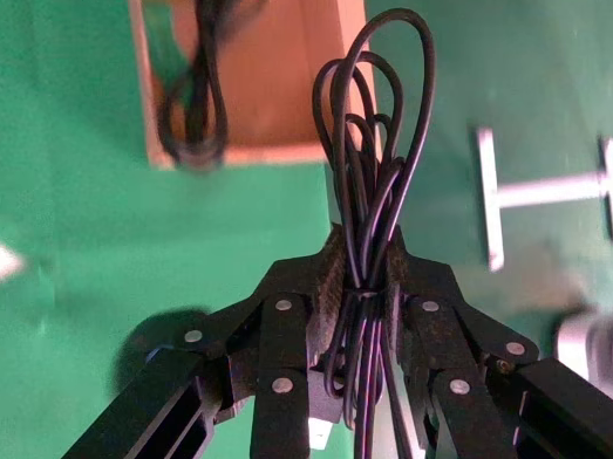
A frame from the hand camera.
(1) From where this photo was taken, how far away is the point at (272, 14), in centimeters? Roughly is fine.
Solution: approx. 49 centimeters
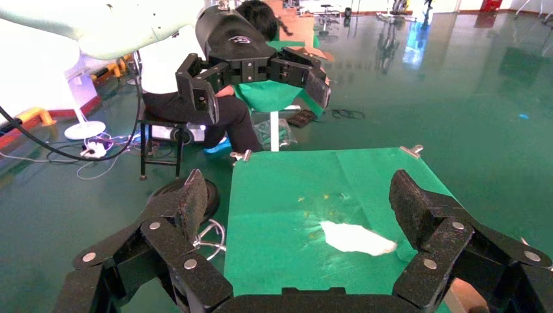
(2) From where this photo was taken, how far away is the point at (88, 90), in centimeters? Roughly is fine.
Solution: approx. 300 centimeters
